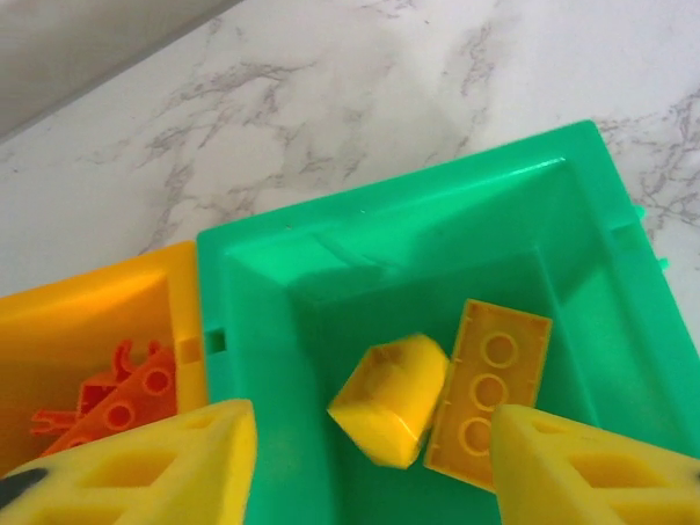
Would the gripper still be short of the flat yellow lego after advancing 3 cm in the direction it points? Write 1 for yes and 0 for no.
1

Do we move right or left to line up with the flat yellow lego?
right

